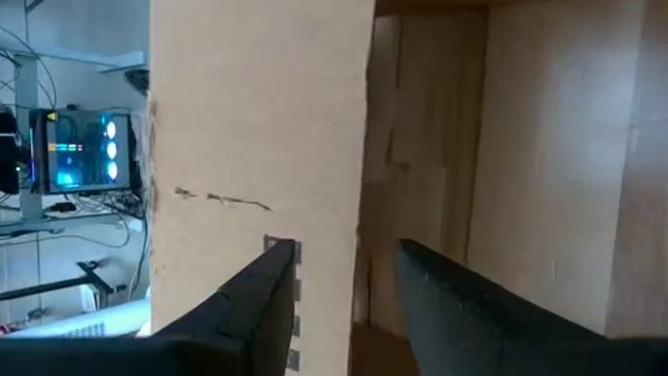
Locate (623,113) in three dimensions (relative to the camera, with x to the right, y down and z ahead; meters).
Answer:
(0.133, -0.034, 0.191)

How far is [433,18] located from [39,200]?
2.883m

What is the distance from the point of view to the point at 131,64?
236.9cm

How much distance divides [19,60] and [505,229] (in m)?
2.893

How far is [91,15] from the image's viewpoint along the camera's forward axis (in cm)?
268.7

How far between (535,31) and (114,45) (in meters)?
2.847

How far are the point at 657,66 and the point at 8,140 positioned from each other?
2.823 m

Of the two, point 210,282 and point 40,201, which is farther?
point 40,201

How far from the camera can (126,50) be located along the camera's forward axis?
2.380 m

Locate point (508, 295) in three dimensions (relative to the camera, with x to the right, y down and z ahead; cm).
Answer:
(3.1, 1.9, 7.4)

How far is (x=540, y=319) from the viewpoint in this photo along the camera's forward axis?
0.065 metres

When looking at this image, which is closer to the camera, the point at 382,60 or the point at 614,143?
the point at 614,143

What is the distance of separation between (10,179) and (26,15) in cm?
235.7

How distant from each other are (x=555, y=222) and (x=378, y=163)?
0.112m

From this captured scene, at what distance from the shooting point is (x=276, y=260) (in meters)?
0.089

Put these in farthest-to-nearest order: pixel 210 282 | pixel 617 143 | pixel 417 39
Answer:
pixel 417 39, pixel 617 143, pixel 210 282

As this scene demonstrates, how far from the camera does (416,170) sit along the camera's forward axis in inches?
10.28

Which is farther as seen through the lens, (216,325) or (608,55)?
(608,55)

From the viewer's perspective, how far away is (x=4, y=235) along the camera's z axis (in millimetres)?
2210

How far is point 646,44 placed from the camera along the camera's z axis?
0.606 ft

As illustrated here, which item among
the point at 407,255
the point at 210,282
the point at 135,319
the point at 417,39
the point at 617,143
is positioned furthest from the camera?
the point at 135,319

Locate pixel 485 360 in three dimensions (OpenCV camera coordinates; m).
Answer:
(0.024, 0.027, 0.065)

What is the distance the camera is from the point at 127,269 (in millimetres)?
2632
